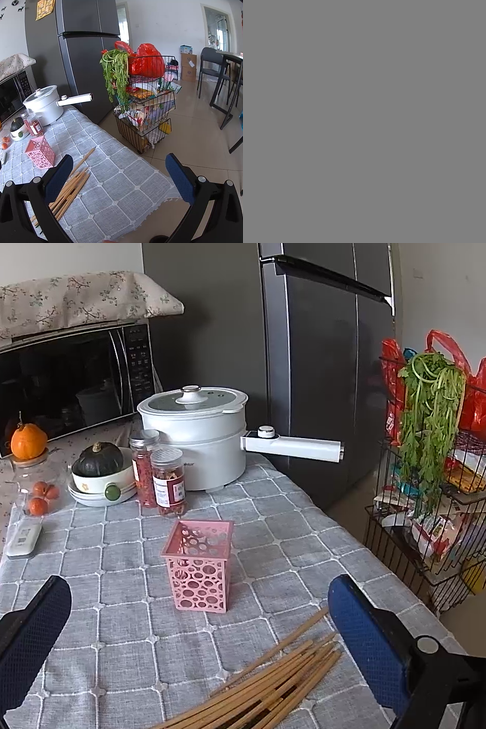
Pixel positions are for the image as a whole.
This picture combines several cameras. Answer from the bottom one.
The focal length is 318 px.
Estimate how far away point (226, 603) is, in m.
0.409
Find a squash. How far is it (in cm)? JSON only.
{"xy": [99, 458], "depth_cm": 63.5}
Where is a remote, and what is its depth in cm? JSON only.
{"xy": [24, 534], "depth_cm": 54.6}
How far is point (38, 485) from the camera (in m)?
0.632
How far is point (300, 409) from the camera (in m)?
0.769
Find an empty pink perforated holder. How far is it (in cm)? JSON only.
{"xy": [199, 567], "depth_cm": 36.2}
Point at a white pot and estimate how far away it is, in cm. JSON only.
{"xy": [197, 433], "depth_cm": 59.2}
